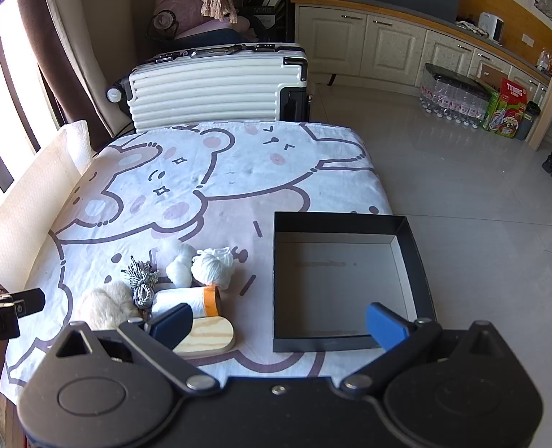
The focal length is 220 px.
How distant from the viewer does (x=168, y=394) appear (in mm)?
44

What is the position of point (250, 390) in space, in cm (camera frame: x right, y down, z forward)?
(-0.8, 4.8, 5.1)

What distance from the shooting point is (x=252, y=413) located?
4.2 centimetres

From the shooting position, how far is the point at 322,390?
0.166ft

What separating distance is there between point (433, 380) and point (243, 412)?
0.057m

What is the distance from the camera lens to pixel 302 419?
0.131 ft

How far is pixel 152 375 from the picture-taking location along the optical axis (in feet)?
0.165

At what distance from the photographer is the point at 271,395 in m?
0.050

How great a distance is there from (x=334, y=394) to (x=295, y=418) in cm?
1.4

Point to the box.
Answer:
(348, 223)

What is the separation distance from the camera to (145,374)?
0.050 m

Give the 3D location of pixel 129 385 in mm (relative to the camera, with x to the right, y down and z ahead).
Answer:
(-44, 47, 42)

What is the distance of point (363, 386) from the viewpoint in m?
0.048
